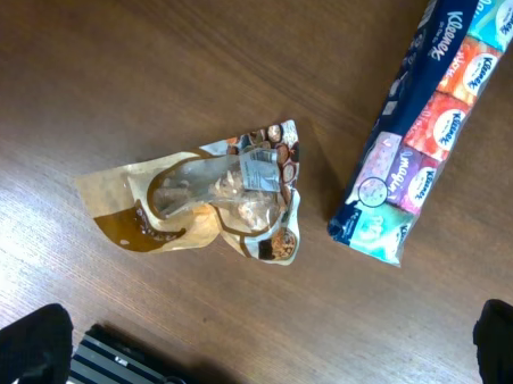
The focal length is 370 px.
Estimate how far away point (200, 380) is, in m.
0.422
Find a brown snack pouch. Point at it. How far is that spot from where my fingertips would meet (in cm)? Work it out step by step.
Where the fingertips would meet: at (288, 325), depth ≈ 9.5 cm
Brown snack pouch: at (205, 192), depth ≈ 36.2 cm
Forward = object depth − fingertip depth = 36.2 − 9.5 = 26.7 cm
Right of the fingertips ≈ -8.4 cm
Down from the fingertips ≈ -3.6 cm
Total distance = √(forward² + right² + down²) = √(26.7² + (-8.4)² + (-3.6)²) = 28.2 cm
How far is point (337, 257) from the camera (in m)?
0.402
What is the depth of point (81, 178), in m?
0.351
